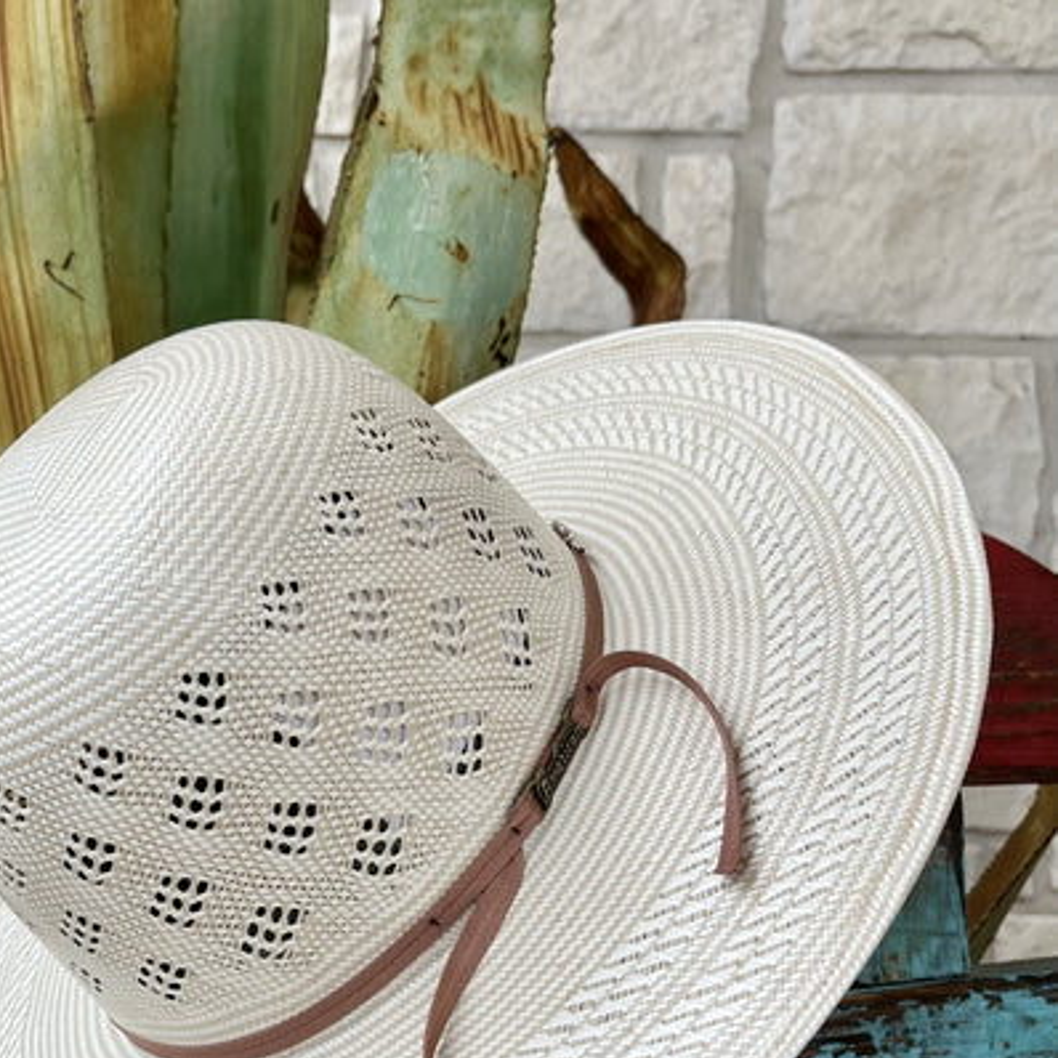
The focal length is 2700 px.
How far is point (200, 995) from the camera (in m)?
0.771
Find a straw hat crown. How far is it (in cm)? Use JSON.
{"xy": [232, 673], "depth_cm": 72.1}
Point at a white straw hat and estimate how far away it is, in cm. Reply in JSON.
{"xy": [317, 825], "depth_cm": 74.2}
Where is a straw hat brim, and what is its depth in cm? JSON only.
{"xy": [580, 987], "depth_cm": 75.2}
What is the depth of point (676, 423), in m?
0.875
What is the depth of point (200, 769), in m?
0.728
